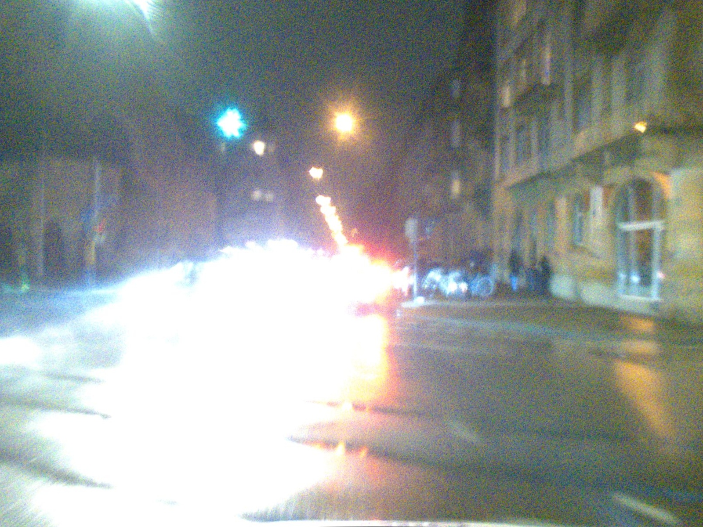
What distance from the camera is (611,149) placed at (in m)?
20.2

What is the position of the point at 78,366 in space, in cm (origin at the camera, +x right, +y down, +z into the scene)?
(-365, 132, 962)

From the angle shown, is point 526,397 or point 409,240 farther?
point 409,240

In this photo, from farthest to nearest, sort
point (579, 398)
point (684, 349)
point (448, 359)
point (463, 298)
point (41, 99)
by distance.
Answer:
point (41, 99) > point (463, 298) > point (684, 349) > point (448, 359) > point (579, 398)

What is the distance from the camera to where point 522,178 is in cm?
3018

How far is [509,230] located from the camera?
1448 inches

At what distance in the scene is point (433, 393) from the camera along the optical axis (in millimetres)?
7975

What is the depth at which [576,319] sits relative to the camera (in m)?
18.0

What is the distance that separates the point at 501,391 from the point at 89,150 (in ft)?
142

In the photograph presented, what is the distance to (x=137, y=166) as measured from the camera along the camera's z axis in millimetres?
60414

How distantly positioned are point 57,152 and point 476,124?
2532 cm

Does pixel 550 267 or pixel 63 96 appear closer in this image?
pixel 550 267

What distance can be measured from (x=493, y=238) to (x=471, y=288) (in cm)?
1228

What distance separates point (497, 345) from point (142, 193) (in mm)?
51982

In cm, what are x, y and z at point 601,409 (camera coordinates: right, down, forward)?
(260, 144, 730)

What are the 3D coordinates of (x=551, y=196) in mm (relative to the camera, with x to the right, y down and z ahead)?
(8226, -2599, 28851)

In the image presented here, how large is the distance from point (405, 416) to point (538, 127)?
26.7 meters

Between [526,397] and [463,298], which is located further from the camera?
[463,298]

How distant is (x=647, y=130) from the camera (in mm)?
17498

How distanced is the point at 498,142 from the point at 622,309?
21.4 m

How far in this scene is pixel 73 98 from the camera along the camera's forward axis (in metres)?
53.7

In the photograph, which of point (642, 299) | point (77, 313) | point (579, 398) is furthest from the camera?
point (77, 313)

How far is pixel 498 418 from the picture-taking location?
265 inches
